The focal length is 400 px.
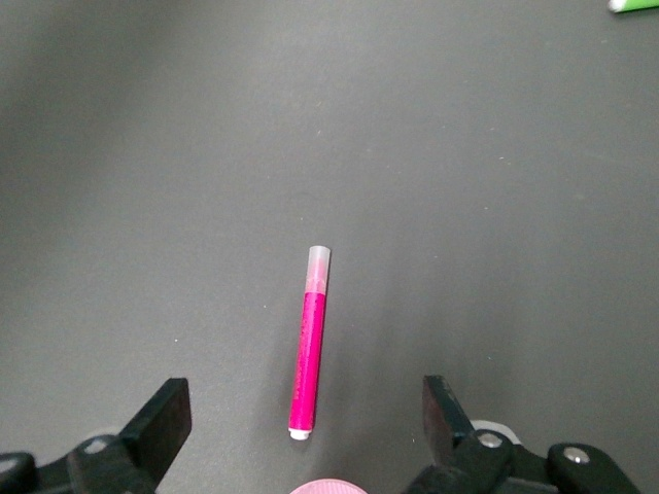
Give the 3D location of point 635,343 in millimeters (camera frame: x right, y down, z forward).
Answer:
(226, 69, 295)

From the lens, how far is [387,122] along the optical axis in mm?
342

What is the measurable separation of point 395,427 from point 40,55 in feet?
1.397

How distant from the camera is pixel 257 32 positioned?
365 millimetres

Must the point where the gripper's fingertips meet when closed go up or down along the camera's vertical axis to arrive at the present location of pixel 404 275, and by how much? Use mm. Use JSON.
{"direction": "up", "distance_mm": 44}

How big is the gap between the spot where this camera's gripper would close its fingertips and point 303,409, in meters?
0.113

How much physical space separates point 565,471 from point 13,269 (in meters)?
0.354

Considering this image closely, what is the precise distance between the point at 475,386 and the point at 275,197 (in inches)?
8.07

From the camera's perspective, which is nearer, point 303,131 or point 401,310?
point 401,310

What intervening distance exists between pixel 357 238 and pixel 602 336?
0.197 metres

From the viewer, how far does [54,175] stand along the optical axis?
0.315m

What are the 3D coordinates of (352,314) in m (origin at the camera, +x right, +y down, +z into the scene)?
(0.015, 0.046, 0.293)

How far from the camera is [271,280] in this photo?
11.71 inches

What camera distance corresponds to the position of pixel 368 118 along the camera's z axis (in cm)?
34.3

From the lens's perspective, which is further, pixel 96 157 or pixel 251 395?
pixel 96 157

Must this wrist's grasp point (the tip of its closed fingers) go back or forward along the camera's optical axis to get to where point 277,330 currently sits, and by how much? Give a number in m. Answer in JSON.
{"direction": "forward", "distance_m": 0.123}

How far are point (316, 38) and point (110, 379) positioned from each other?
33.0 cm

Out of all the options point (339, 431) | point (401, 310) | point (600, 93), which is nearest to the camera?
point (339, 431)

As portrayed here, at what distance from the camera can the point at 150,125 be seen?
0.332 meters

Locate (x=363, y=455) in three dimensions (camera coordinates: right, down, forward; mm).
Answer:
(21, 136, 265)

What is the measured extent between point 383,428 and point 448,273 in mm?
122

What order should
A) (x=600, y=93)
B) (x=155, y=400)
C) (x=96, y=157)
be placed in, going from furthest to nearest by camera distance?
(x=600, y=93) > (x=96, y=157) > (x=155, y=400)

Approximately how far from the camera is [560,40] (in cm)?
37.7

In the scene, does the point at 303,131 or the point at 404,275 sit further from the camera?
the point at 303,131

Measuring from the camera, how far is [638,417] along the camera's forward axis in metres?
0.280

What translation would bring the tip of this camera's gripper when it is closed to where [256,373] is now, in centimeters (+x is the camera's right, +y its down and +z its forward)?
(-4.3, 2.3, 11.4)

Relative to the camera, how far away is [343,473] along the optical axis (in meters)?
0.262
